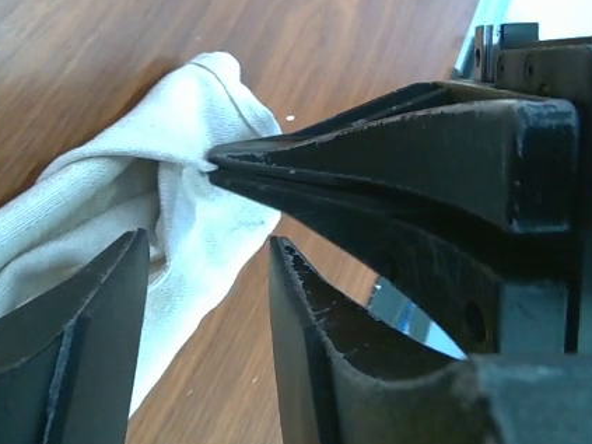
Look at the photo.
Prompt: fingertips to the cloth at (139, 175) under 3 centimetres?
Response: no

